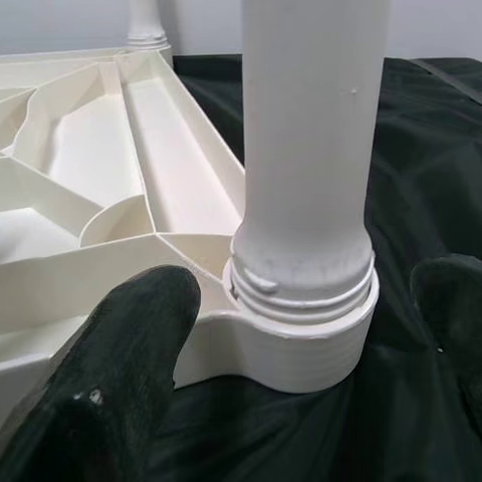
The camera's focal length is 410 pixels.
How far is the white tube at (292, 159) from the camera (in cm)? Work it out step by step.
Real size ≈ 3.4 cm
Edges: (246, 157), (368, 163)
Size in the image = √((368 − 246)² + (163 − 157)²) = 122 px
Distance from the camera = focal length × real size ÷ size in the image = 410 × 3.4 ÷ 122 = 11.4 cm
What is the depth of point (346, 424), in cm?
12.7
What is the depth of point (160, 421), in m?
0.073
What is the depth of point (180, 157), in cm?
29.0
